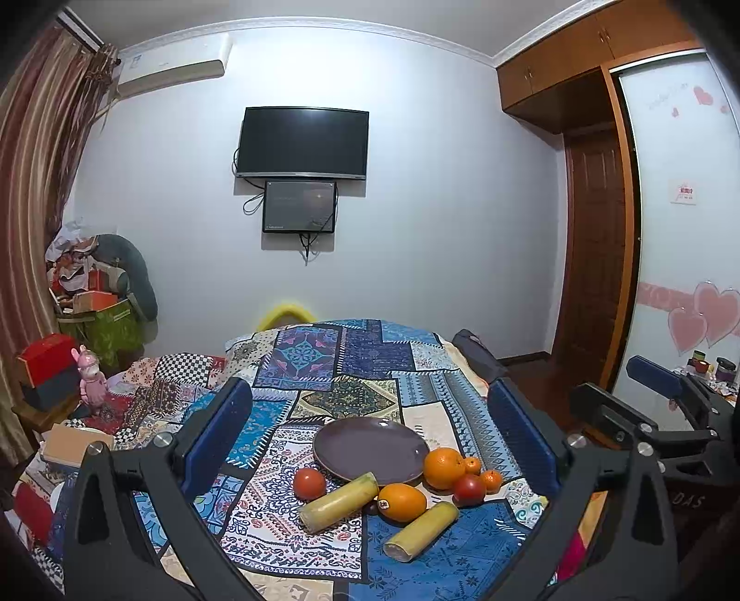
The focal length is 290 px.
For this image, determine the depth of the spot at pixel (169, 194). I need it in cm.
129.2
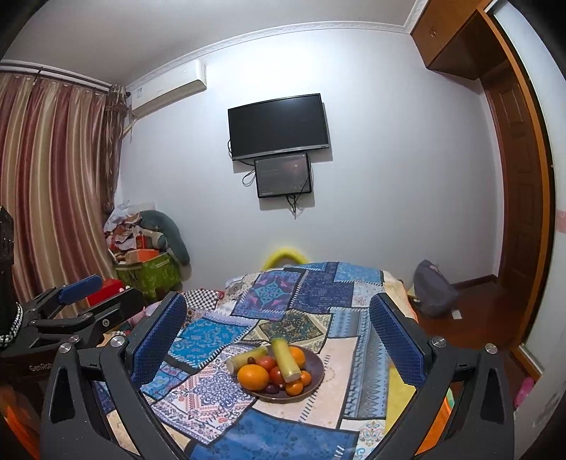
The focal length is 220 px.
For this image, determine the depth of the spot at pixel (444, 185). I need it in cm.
136.4
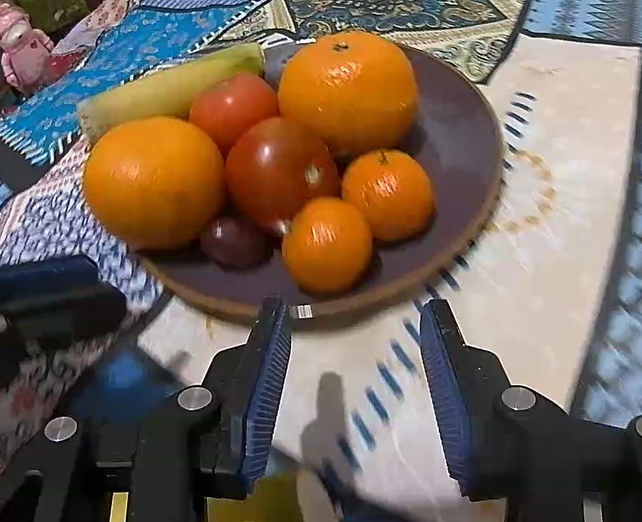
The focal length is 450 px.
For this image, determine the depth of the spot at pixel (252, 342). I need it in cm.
10.2
